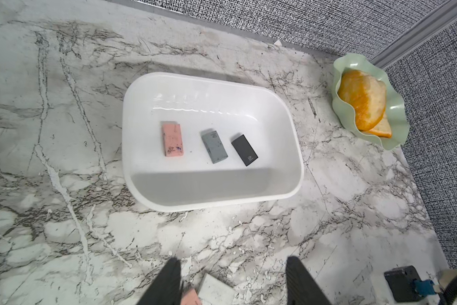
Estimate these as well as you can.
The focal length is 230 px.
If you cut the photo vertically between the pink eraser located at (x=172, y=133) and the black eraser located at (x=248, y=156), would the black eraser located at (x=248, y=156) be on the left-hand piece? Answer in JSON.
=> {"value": "no"}
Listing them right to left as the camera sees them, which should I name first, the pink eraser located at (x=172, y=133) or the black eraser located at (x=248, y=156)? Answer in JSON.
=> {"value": "the black eraser"}
